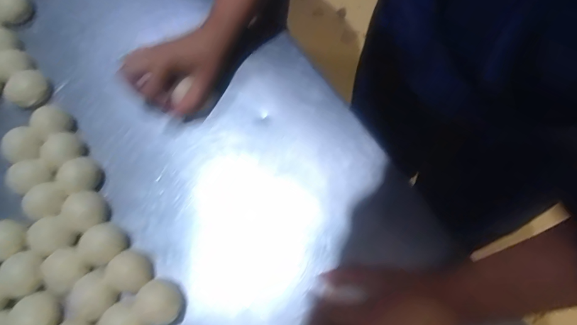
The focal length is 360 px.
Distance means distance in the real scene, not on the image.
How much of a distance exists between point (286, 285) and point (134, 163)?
0.222 metres

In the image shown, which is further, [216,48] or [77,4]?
[77,4]

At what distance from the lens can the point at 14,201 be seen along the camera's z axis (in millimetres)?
420

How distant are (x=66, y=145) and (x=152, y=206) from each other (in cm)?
12.7

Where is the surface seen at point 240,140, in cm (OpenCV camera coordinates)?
(-5.6, -2.5, 42.2)

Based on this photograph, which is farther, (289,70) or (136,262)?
(289,70)

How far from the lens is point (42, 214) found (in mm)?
381

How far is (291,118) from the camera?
1.414 feet

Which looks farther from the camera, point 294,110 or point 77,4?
point 77,4

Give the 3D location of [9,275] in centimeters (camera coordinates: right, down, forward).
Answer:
(-27.5, 11.1, 35.9)

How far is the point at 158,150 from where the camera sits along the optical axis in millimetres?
427

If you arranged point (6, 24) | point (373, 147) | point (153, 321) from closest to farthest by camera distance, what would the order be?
point (153, 321) < point (373, 147) < point (6, 24)

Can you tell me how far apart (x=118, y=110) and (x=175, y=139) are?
0.089 m

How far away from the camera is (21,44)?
0.475 meters

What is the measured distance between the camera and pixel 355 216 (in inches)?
15.39

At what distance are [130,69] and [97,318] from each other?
26.4cm

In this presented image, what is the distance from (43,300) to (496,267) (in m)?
0.417

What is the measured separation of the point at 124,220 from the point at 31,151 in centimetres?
13.2

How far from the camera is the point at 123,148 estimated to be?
42.9 centimetres

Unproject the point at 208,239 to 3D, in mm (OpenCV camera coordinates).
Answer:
(-85, 81, 388)

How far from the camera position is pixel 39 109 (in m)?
0.419

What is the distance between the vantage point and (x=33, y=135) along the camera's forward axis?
1.334 ft

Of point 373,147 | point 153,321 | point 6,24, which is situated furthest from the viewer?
point 6,24
